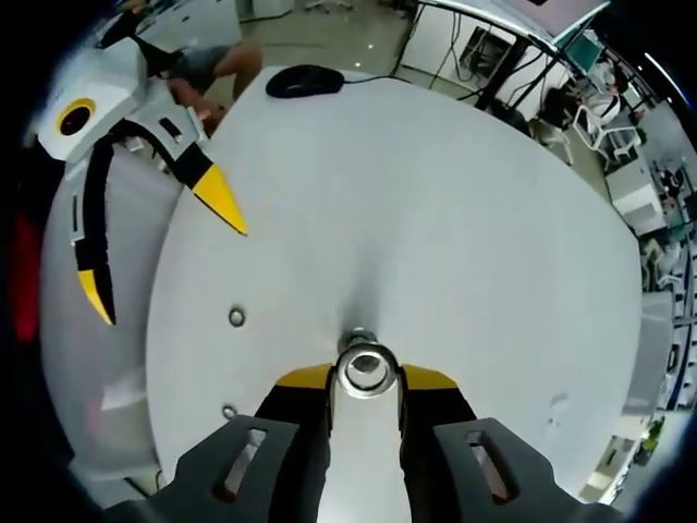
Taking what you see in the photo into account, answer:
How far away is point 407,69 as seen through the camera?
1.292 meters

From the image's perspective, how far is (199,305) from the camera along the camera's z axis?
199 millimetres

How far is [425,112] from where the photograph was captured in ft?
0.878

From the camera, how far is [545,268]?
0.796ft

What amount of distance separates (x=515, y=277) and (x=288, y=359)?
27.2 cm

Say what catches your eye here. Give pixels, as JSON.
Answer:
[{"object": "ring", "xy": [366, 368]}]

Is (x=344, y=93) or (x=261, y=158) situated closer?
(x=261, y=158)

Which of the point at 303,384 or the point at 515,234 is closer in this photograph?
the point at 303,384

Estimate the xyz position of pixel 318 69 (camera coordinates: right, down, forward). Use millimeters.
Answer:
(-55, -283, 241)

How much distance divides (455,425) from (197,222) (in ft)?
0.927

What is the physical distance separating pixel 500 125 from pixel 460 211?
0.220 meters

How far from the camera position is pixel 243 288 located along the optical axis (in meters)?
0.207

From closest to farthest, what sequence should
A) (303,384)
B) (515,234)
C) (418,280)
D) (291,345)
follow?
(303,384), (291,345), (418,280), (515,234)

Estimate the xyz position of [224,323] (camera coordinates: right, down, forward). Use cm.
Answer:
(-13.1, 5.7, 19.9)

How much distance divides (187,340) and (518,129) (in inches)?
75.58

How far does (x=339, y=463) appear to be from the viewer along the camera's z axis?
0.180 m

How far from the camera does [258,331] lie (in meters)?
0.201

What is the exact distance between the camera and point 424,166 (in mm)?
248
